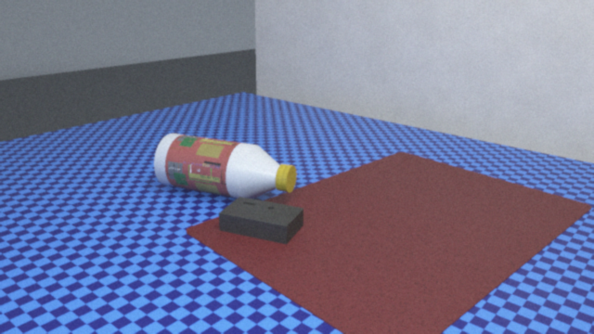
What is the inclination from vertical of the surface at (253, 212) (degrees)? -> 90
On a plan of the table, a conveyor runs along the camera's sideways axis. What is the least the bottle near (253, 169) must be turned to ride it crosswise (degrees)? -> 68
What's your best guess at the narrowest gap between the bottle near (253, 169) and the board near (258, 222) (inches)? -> 0.5
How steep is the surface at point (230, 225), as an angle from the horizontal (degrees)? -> 90
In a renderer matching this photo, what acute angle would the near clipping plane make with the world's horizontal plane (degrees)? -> 70
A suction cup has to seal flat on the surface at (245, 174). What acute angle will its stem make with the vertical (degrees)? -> 76
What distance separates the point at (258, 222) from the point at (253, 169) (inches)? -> 3.1
